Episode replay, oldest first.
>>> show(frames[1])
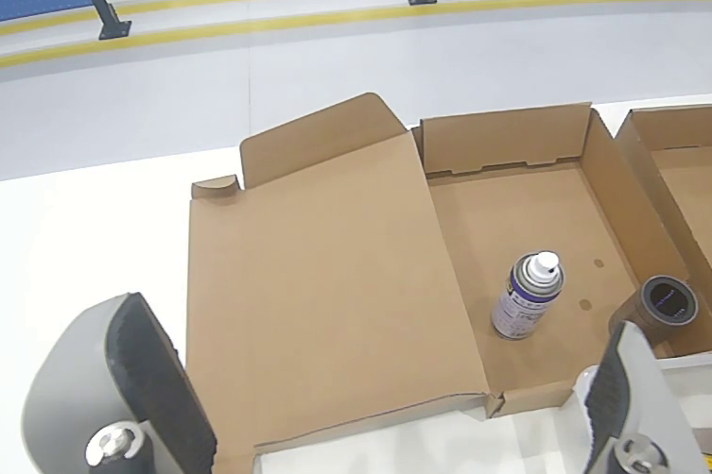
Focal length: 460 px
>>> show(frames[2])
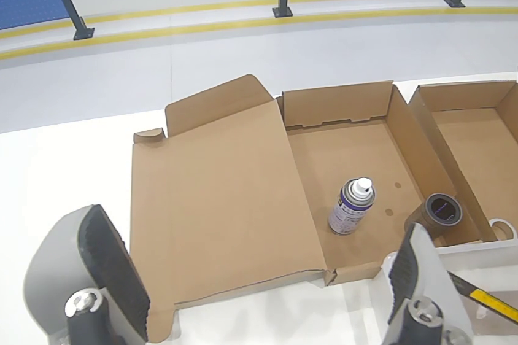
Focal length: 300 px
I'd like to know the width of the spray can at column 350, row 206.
About 3.8 centimeters
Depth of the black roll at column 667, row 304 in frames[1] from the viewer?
About 41.0 centimeters
